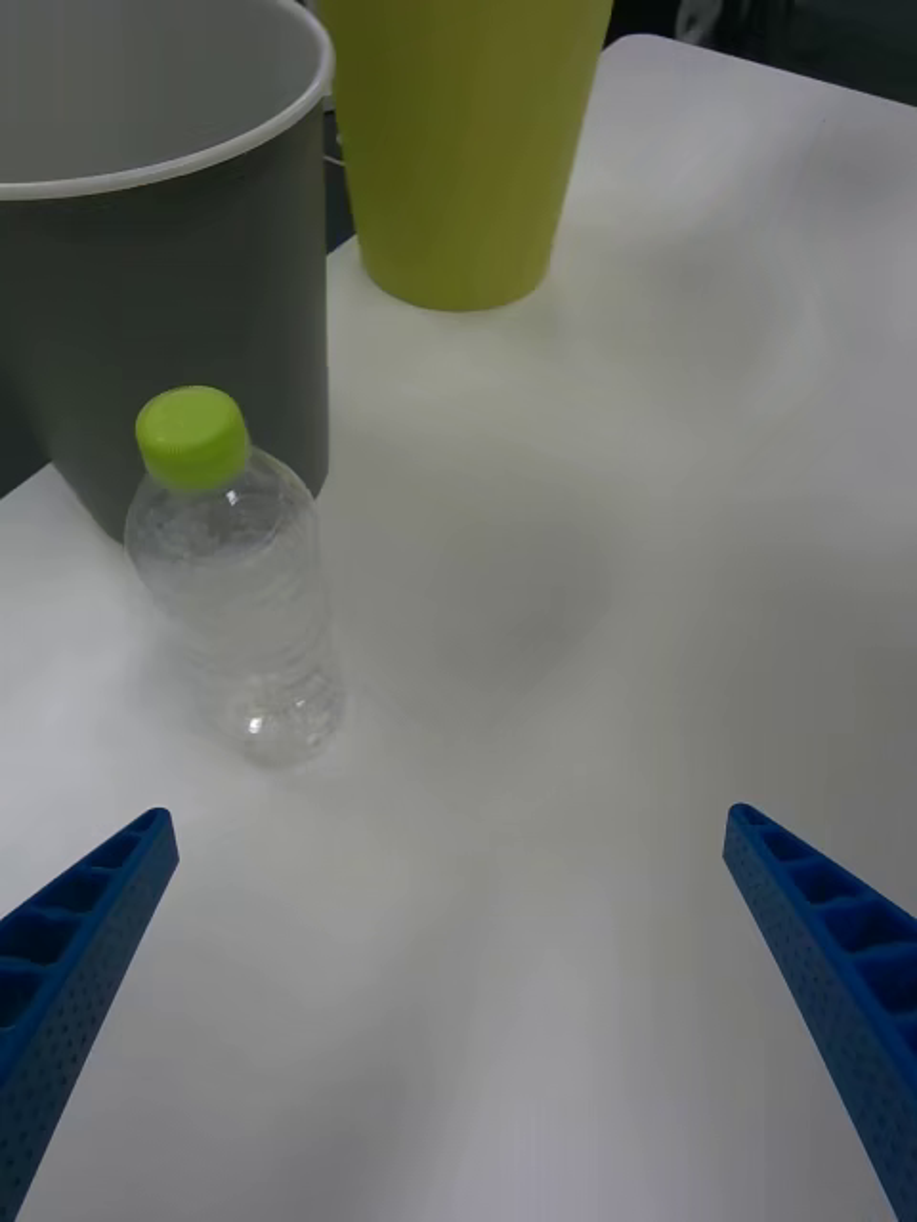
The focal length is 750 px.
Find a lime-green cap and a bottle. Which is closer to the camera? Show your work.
Lime-green cap: pixel (190, 440), depth ≈ 21.7 cm
Bottle: pixel (230, 548), depth ≈ 24.3 cm
Compare the depths: 21.7 < 24.3
Answer: lime-green cap
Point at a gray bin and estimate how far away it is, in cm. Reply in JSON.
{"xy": [151, 197], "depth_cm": 25.8}
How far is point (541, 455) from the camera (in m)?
0.50
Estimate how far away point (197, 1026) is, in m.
0.31
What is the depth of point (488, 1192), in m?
0.29
